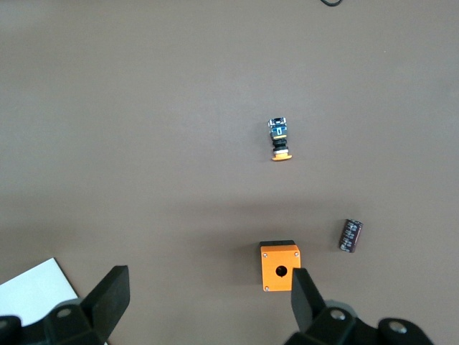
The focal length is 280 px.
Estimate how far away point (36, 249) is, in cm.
61.2
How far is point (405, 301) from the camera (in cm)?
57.7
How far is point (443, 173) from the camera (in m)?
0.550
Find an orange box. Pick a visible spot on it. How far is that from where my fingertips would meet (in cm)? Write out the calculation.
Where the fingertips would meet: at (213, 274), depth ~ 16.4 cm
Orange box: at (281, 256), depth ~ 52.1 cm
Forward = object depth - fingertip depth = 52.1 - 16.4 = 35.7 cm
Right of the fingertips ~ 10.5 cm
Down from the fingertips ~ 9.6 cm
Total distance = sqrt(forward**2 + right**2 + down**2) = sqrt(35.7**2 + 10.5**2 + 9.6**2) = 38.4 cm
